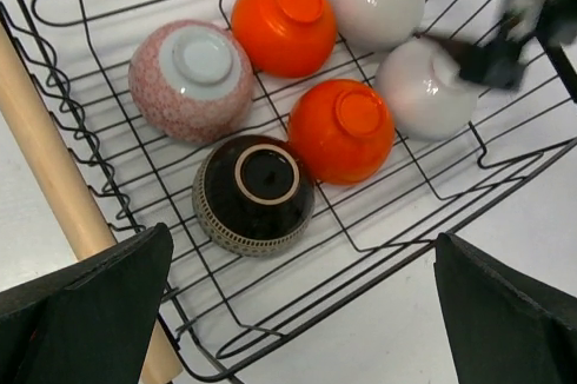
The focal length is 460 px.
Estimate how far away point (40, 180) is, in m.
0.219
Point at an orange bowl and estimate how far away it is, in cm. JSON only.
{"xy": [340, 130], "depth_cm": 42.2}
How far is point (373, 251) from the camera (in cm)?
48.5
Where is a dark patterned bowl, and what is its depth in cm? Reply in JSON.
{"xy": [252, 187], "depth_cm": 36.9}
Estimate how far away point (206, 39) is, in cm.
39.5
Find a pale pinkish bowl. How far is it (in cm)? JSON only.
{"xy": [188, 73], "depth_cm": 38.4}
